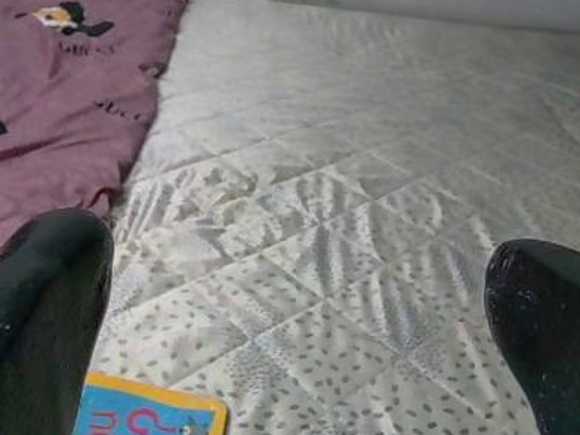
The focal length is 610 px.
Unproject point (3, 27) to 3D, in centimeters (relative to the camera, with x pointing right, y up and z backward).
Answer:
(-52.0, 34.5, -105.5)

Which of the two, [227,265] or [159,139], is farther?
[159,139]

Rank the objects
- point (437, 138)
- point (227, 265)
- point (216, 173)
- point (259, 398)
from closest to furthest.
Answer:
point (259, 398), point (227, 265), point (216, 173), point (437, 138)

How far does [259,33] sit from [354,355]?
881 mm

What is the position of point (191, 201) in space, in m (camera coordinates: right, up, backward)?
(-0.121, 0.019, -0.728)

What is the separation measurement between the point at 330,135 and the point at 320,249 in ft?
0.94

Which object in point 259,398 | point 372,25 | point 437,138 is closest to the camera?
point 259,398

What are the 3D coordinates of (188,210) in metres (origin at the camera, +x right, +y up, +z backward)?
(-0.122, 0.007, -0.710)

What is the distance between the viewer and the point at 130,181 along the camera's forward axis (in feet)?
2.45

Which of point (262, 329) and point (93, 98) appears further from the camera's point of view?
point (93, 98)

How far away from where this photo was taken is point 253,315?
0.58m

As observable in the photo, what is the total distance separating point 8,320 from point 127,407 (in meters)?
0.44

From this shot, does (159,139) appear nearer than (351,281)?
No

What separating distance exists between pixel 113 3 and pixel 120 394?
97.5 cm

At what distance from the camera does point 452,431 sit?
0.50 meters

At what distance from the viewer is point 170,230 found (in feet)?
2.22

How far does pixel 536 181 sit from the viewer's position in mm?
883

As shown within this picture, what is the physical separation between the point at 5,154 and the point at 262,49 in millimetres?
611

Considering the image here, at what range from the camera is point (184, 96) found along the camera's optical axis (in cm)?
96.2

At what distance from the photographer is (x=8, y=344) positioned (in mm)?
62

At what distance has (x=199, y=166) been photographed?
796 mm

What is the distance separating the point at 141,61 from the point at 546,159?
678mm

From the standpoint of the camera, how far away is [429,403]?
52.4cm
